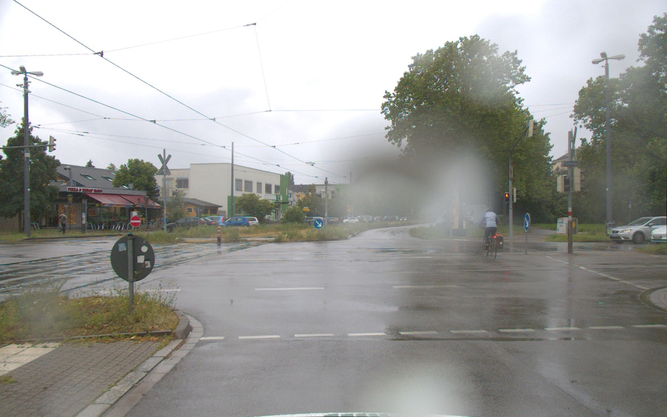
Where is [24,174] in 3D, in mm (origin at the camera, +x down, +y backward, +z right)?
(-2294, -44105, -24704)

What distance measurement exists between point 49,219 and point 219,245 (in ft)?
111

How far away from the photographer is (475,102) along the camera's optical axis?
53.0 metres

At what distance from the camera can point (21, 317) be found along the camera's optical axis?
25.5ft

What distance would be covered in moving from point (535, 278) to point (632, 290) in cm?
236

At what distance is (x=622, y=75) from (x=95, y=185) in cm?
5494

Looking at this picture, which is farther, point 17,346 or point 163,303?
point 163,303

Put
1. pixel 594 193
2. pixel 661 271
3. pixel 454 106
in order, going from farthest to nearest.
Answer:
pixel 594 193 > pixel 454 106 > pixel 661 271

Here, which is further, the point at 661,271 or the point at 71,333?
the point at 661,271

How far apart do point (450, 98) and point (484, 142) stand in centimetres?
473

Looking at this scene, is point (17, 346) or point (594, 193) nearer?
point (17, 346)

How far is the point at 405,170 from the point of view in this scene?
5347 centimetres

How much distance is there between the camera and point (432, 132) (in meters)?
46.6

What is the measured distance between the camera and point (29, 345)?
6.41 m

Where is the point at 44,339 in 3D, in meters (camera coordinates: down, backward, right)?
(1.50, -6.58, -3.45)

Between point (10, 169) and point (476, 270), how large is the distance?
41543 mm

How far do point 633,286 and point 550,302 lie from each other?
345 centimetres

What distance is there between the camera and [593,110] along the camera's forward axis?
37507 mm

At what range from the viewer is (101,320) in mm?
7079

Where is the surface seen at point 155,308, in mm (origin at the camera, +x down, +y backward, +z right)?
(1346, -7649, -2502)

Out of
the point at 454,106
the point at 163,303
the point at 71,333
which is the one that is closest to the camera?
the point at 71,333

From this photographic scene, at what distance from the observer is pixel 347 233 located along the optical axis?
39497 mm

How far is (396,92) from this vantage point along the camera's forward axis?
50.6 m
